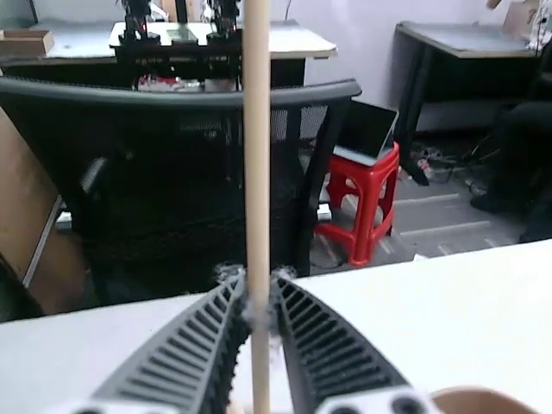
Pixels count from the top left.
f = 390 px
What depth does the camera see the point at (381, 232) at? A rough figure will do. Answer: approximately 60 inches
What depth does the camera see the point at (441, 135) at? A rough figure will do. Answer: approximately 91 inches
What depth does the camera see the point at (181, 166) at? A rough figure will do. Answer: approximately 22 inches
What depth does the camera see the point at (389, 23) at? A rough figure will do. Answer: approximately 76 inches
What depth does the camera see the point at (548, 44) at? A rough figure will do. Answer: approximately 59 inches
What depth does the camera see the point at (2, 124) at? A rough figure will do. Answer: approximately 41 inches
